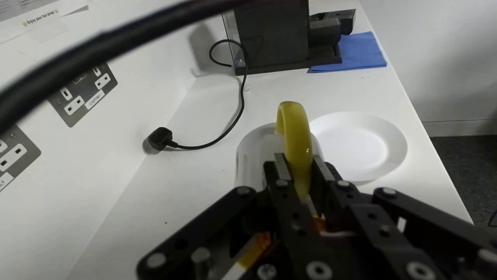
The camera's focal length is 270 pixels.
[request] From the viewpoint of the camera, is the blue cloth seen at 359,49 to the right or left of the black plug?
[reply] right
[request] Must the white plate seen at 363,143 go left or right to be in the horizontal centre of the picture?
[reply] left
[request] For grasp planning: is the width of the black plug less than 2.2 centimeters?
[reply] no
[request] Which is it for the white plate seen at 363,143 to reach the blue cloth seen at 359,49: farther from the camera, or closer to it?
[reply] farther
[request] To place the black plug at the blue cloth seen at 359,49, would a person move it down or up in the picture?
[reply] up
[request] The white plate seen at 363,143 is the goal: which vertical direction on screen gets the blue cloth seen at 359,49 there?
[reply] down
